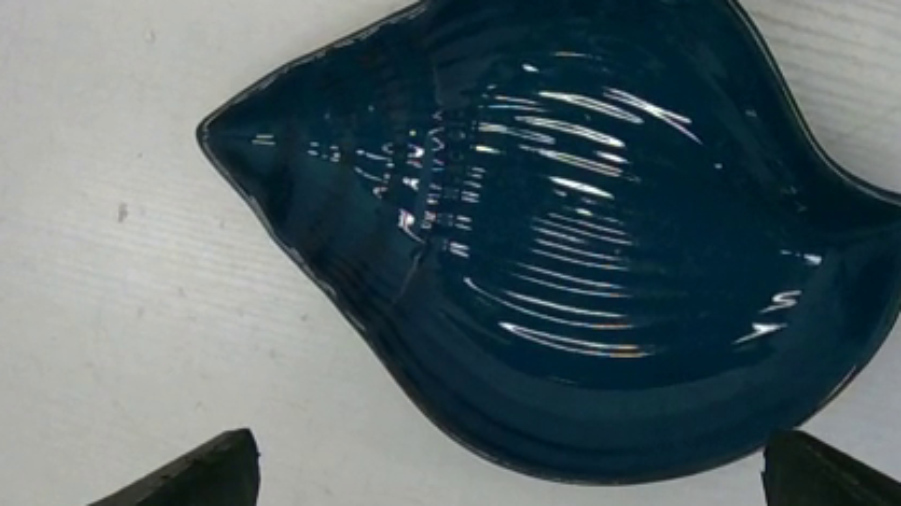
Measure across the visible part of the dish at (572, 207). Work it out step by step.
Real span ≈ 14.7 cm
Edge pixels: (388, 370), (767, 47)
Span in the image = √((767 − 388)² + (370 − 47)²) = 498 px
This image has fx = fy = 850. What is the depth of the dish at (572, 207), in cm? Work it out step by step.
Distance = focal length × real span / span in the image = 850 × 14.7 / 498 = 25.1 cm
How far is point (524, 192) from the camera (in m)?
0.254
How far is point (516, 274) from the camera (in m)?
0.259
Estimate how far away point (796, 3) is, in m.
0.251
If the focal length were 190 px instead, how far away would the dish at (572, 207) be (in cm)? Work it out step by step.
Distance = focal length × real span / span in the image = 190 × 14.7 / 498 = 5.6 cm
